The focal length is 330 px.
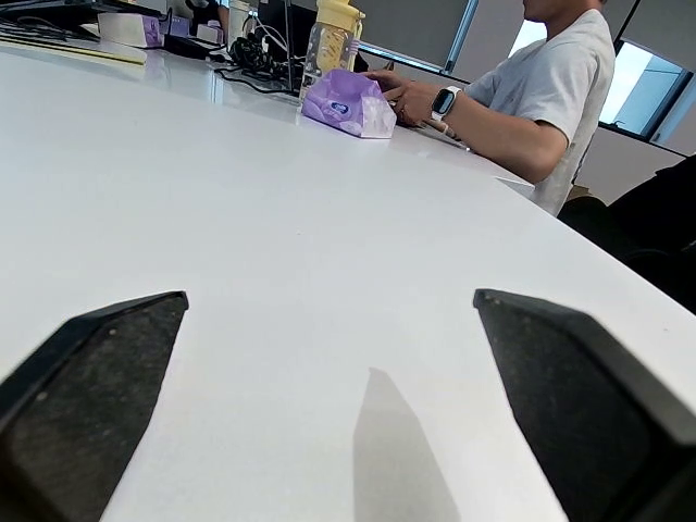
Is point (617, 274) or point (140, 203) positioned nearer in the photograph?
point (140, 203)

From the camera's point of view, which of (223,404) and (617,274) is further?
(617,274)

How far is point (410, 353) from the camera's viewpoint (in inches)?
6.01

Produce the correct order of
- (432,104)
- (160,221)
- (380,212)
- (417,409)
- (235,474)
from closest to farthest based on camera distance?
(235,474) < (417,409) < (160,221) < (380,212) < (432,104)

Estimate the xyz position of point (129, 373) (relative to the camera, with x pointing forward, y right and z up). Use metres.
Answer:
(0.074, -0.048, -0.021)

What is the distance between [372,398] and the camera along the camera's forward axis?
0.13 m

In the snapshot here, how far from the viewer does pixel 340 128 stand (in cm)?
55.8

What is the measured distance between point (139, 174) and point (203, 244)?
0.09m

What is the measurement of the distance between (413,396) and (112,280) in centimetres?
13.6

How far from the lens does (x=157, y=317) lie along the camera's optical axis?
0.09m

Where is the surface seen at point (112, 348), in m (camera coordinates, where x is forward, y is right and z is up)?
(0.068, -0.048, -0.014)

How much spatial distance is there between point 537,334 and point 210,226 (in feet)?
0.59

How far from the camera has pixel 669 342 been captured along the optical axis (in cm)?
22.2

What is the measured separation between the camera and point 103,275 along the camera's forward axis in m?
0.14

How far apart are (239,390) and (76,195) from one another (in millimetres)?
162

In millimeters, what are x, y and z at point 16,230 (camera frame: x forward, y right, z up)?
(152, -153, 23)

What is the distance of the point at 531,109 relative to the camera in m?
0.70

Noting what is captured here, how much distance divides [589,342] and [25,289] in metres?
0.18

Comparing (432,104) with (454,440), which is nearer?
(454,440)

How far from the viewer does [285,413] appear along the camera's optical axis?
112mm

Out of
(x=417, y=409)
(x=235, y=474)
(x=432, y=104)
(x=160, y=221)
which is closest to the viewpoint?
(x=235, y=474)

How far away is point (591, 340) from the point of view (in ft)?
0.20

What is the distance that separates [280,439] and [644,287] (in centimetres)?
35.4
